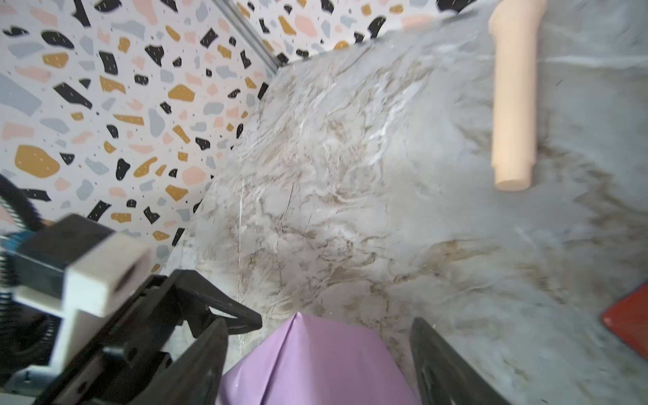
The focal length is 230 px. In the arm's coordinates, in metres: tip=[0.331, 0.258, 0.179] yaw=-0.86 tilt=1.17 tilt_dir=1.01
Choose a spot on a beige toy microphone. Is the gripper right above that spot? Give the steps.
Beige toy microphone: at (514, 105)
Going straight down, the gripper lands at: (422, 350)
Offset right in the image ≈ 0.143 m
Offset up in the image ≈ 0.179 m
Image right, in the arm's axes = (cos(yaw), sin(yaw)) = (cos(-0.86), sin(-0.86)) = (0.652, -0.758)
Image up, in the arm's axes = (-sin(yaw), cos(yaw)) = (0.758, 0.652)
Move = offset right × image right + offset up × image up = 0.143 × (0.652, -0.758) + 0.179 × (0.758, 0.652) = (0.229, 0.008) m
Goal = tip + move = (0.331, 0.258) + (0.229, 0.008) = (0.560, 0.266) m
Length of the move = √(0.229² + 0.008²) = 0.229 m
Lined up (within 0.02 m)? 0.229 ≥ 0.02, so no
